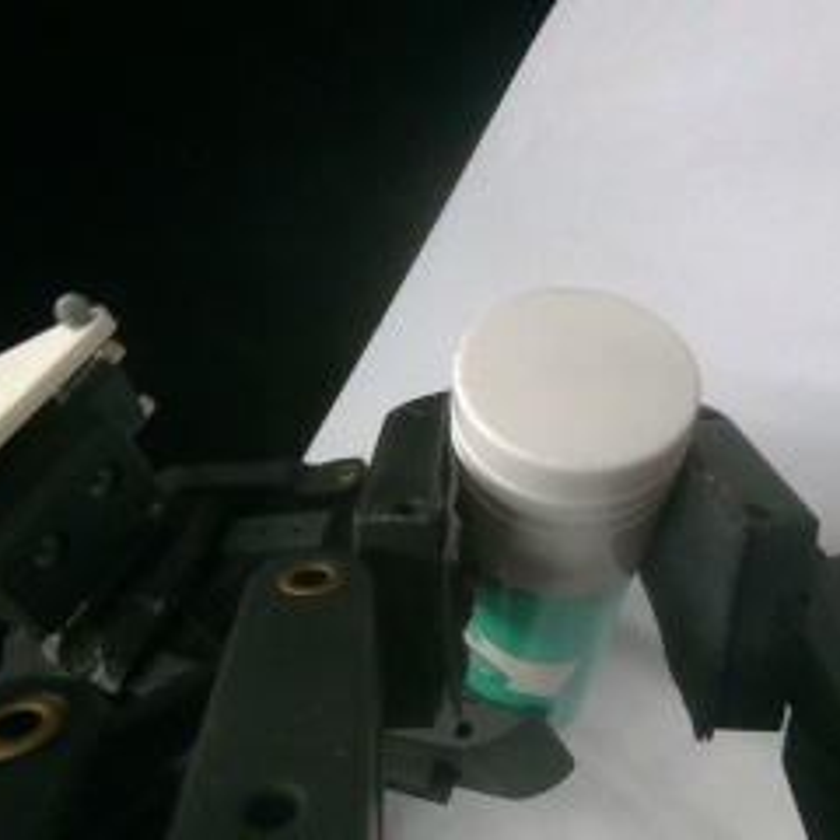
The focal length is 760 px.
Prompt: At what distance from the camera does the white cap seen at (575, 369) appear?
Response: Approx. 8.9 centimeters.

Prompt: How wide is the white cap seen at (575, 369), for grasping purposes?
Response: Approx. 2.8 centimeters.

